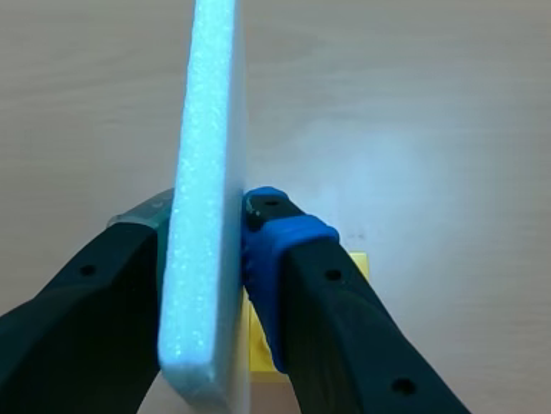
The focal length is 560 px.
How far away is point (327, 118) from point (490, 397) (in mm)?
120

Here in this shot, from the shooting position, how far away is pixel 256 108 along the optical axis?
0.230m

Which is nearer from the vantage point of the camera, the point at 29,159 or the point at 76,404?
the point at 76,404

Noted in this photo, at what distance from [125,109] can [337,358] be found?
178mm

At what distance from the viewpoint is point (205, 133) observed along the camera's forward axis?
3.39 inches

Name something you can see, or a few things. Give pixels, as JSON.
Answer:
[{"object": "yellow block", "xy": [359, 261]}]

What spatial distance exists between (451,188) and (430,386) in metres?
0.164

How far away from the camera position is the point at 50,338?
7.4cm

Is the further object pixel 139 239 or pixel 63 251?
pixel 63 251

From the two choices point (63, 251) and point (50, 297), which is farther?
point (63, 251)

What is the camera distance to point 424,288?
7.91 inches

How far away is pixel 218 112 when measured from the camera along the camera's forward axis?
0.288 ft

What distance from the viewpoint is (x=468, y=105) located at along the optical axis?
9.30 inches

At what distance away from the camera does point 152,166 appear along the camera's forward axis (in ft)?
0.708

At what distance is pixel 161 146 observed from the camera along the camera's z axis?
0.220 m

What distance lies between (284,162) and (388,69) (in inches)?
2.60

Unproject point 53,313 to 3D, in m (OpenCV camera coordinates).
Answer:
(-0.030, 0.015, 0.077)

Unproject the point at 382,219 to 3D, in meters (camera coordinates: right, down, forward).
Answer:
(0.040, 0.005, 0.211)
